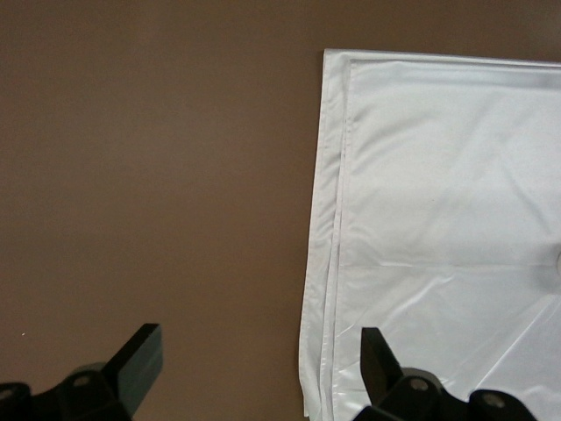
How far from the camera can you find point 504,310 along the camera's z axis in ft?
2.064

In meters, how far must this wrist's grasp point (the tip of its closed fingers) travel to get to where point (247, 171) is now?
0.452

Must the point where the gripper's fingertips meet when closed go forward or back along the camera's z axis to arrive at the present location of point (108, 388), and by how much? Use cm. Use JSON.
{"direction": "back", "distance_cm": 6.1}

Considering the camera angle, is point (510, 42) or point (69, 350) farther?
point (69, 350)

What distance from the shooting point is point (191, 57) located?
56.4cm

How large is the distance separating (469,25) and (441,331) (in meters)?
0.537

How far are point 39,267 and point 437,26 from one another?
81.2cm

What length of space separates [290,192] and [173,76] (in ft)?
0.909

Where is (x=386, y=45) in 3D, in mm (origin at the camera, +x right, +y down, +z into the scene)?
(171, -281, 562)

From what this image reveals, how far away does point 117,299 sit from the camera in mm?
622

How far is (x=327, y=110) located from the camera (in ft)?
1.892

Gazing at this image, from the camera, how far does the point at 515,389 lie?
0.651m

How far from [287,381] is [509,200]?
0.526 meters

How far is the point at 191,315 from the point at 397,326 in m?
0.384

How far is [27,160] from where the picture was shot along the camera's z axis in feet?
1.917

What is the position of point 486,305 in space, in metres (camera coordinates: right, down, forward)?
(0.378, 0.170, 0.628)

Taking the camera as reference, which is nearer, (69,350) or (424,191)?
(424,191)

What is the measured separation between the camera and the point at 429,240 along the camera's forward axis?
60.9cm

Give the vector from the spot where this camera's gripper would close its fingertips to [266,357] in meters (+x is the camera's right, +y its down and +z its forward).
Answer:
(-0.022, 0.209, 0.477)

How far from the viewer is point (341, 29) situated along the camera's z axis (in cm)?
55.8

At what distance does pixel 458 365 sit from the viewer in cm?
64.4

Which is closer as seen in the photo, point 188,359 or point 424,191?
point 424,191

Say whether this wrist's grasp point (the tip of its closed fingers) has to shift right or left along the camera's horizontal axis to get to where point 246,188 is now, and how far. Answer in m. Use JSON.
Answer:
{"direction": "left", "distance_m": 0.053}

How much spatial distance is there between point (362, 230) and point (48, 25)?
628 millimetres

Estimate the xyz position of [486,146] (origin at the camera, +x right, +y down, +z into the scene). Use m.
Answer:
(0.353, -0.117, 0.586)
